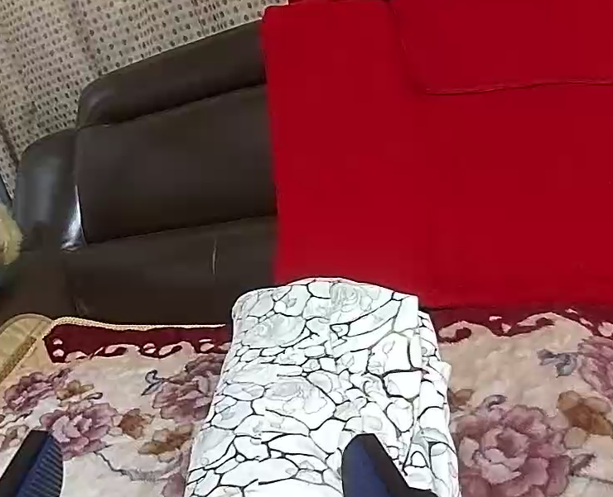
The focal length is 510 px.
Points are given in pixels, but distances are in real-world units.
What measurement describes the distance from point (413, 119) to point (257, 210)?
34.8 centimetres

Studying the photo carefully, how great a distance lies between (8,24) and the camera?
1041 millimetres

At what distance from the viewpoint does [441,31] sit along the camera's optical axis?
2.295ft

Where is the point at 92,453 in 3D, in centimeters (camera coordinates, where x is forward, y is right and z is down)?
(54.9, -26.0, 25.7)

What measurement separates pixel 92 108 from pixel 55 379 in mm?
604

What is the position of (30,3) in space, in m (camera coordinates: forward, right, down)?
(0.998, -0.637, -0.626)

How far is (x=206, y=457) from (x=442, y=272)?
42.1cm

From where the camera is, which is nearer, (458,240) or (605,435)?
(605,435)

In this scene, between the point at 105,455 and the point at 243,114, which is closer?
the point at 105,455

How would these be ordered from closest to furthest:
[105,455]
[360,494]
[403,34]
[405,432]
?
[360,494]
[405,432]
[105,455]
[403,34]

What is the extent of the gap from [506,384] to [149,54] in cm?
94.3

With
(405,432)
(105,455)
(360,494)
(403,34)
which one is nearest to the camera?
(360,494)

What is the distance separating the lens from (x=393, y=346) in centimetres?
46.3

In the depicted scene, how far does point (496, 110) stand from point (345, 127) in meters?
0.226

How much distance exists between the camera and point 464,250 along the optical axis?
2.211ft

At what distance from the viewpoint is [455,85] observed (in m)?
0.691

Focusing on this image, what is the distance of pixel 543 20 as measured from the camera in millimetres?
632

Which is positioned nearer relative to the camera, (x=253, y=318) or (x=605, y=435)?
(x=605, y=435)

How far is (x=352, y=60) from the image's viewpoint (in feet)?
2.437

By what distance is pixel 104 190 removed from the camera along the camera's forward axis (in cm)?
101.3

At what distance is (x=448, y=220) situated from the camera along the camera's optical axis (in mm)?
681

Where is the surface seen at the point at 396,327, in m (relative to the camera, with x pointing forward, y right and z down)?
(0.480, 0.088, 0.074)

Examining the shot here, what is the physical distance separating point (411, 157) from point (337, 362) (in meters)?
0.353
